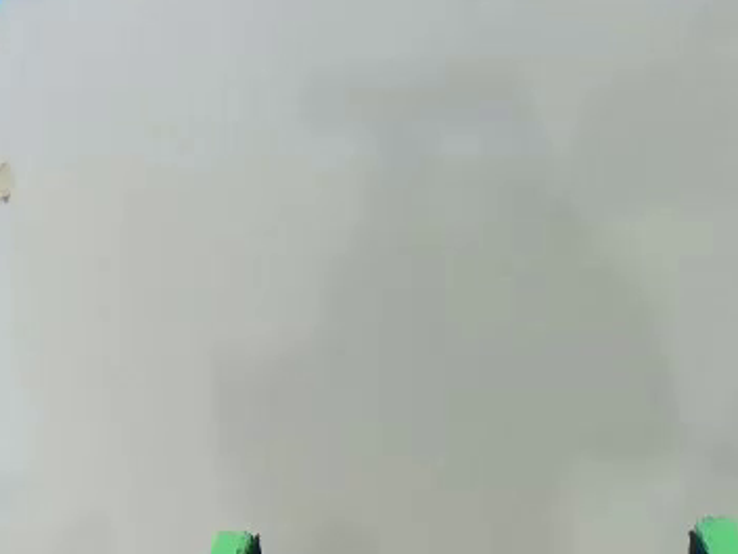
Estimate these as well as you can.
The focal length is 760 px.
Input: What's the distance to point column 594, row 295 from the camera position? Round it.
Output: 25 centimeters.
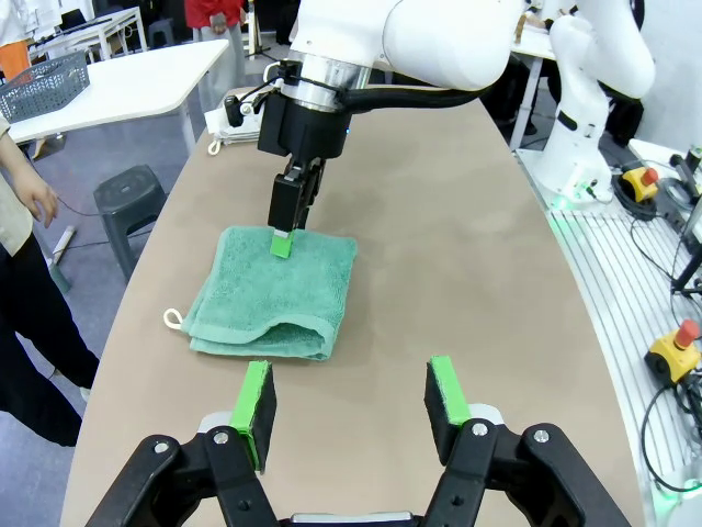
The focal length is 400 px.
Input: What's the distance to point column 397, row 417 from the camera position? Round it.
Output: 37 centimeters.
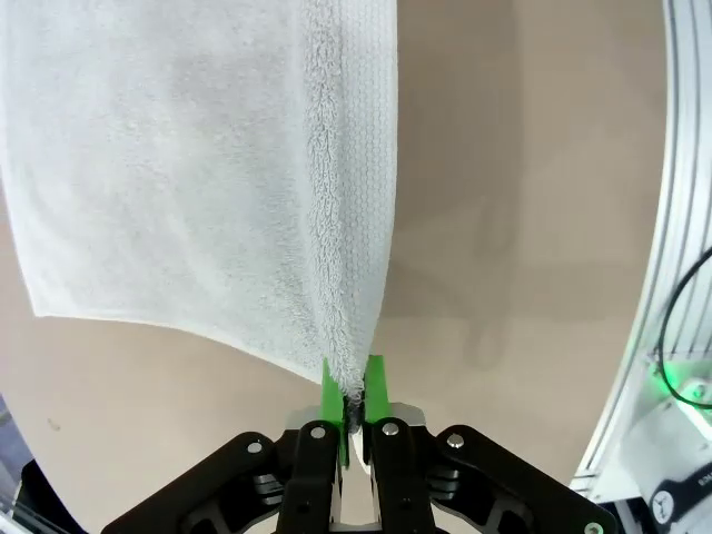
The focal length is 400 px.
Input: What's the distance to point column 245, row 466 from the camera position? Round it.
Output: 9 centimeters.
